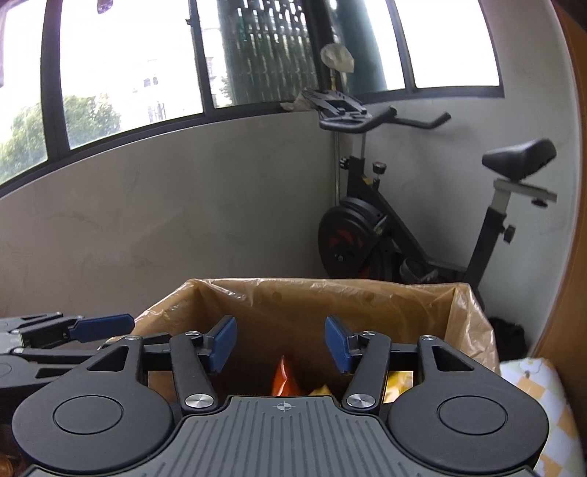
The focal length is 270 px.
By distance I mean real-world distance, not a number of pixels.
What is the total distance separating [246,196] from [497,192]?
1010 millimetres

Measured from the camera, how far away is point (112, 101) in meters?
0.93

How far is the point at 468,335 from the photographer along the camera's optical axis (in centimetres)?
15.6

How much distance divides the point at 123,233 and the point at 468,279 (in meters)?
1.29

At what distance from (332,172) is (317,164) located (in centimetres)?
10.6

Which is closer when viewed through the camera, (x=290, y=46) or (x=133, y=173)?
(x=133, y=173)

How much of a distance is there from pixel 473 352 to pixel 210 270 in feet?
3.90

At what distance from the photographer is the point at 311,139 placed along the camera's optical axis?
1.32 m

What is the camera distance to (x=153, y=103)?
1032 mm

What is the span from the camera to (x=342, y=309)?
24.4cm

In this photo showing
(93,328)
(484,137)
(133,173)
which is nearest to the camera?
(93,328)

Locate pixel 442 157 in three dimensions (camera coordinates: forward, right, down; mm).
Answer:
(928, 657, -403)

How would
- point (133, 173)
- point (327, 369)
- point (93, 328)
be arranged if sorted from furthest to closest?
point (133, 173) > point (327, 369) > point (93, 328)

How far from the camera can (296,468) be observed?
0.125ft

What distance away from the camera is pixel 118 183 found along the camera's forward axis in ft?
3.02

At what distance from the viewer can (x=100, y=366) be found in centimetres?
6.7

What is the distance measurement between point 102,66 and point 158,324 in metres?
1.31

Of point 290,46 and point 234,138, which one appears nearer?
point 234,138

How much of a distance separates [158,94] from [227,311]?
1210 millimetres

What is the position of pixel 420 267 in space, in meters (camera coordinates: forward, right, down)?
(0.904, 0.502, 0.040)

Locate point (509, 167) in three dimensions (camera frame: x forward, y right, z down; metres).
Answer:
(0.485, 0.573, -0.222)

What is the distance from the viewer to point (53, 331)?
0.15 m

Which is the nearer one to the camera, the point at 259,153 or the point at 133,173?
the point at 133,173
